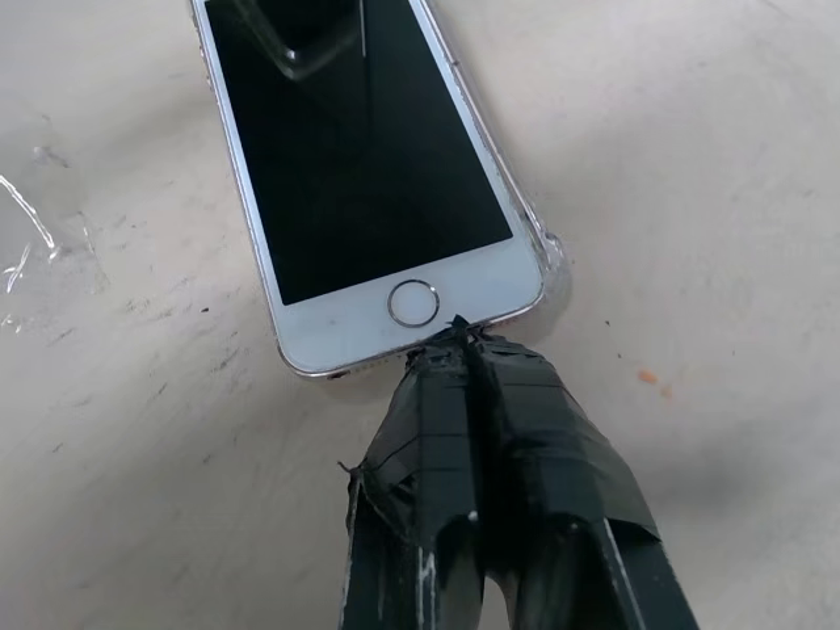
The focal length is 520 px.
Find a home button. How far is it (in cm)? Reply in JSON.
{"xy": [412, 301], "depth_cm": 11.1}
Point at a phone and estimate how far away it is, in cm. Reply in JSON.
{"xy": [389, 232], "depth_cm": 11.6}
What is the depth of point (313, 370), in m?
0.111
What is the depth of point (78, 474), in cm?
11.4
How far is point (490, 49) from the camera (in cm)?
14.6
